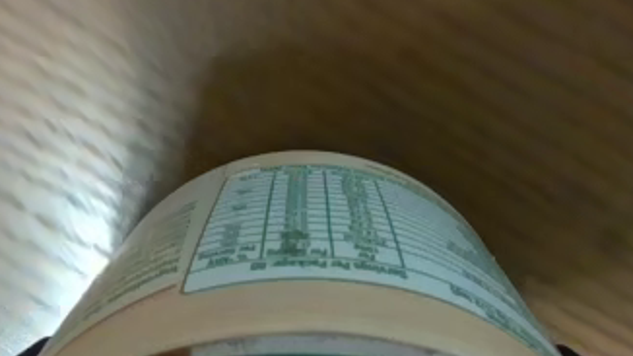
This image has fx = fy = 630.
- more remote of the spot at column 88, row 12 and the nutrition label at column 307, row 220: The spot at column 88, row 12.
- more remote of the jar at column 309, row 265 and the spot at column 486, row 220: The spot at column 486, row 220.
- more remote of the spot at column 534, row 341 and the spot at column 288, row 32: The spot at column 288, row 32.
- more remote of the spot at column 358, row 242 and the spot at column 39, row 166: The spot at column 39, row 166.
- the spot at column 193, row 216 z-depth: 82 mm.
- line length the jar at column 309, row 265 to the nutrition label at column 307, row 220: 11 mm.
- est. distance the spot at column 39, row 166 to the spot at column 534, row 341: 82 mm.
